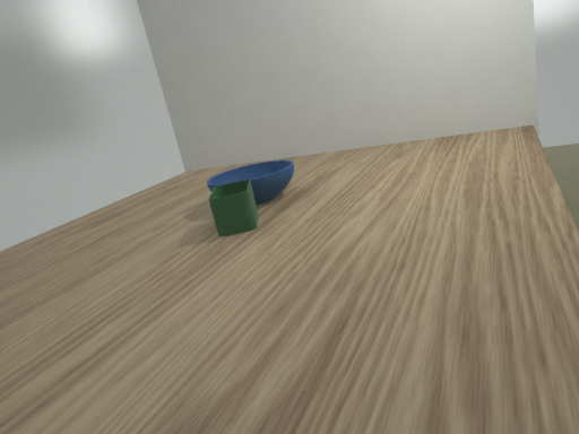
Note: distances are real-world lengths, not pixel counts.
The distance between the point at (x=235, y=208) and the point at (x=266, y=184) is 12 centimetres.
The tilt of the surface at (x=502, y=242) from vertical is 90 degrees.
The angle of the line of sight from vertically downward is 73 degrees.
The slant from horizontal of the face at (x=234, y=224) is 90 degrees.
